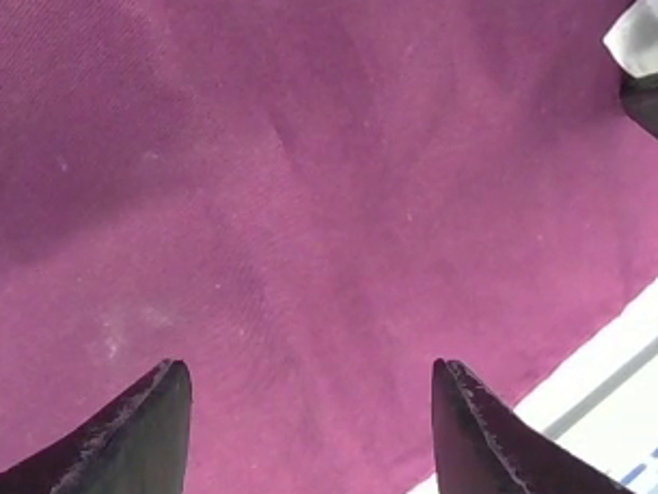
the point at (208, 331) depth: 0.21 m
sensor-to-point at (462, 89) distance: 0.22 m
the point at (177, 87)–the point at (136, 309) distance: 0.05 m
